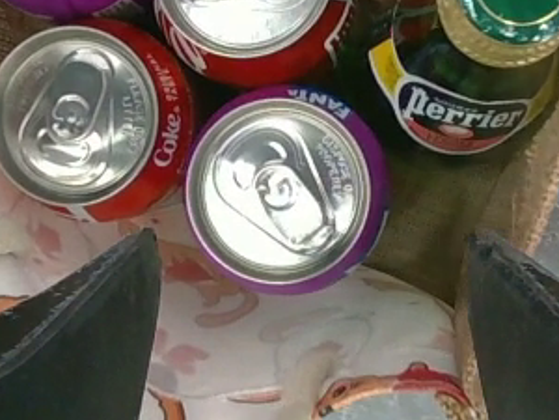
Prompt: How far does the spot at column 95, row 40 lie from the point of view of this shot? (Unit: cm)
Response: 21.6

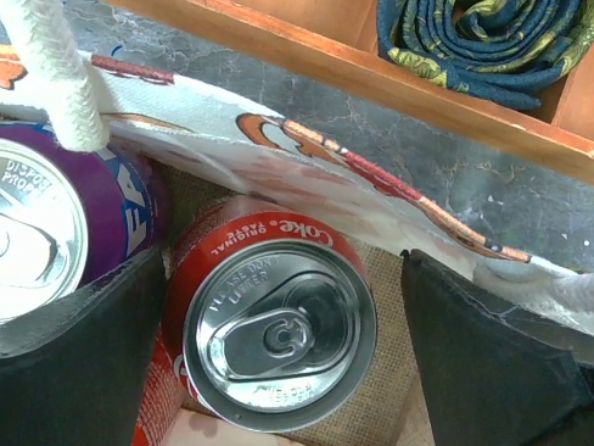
Prompt: How far does the spot at column 415, row 82 lie from the point of view of this shot? (Unit: cm)
Response: 19.4

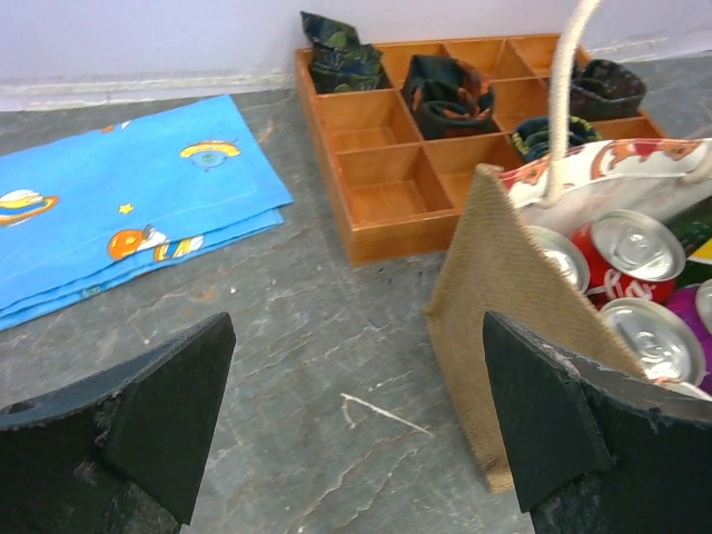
Prompt: How far does the spot at column 460, row 117 lie from the point of view of this shot? (Unit: cm)
Response: 41.8

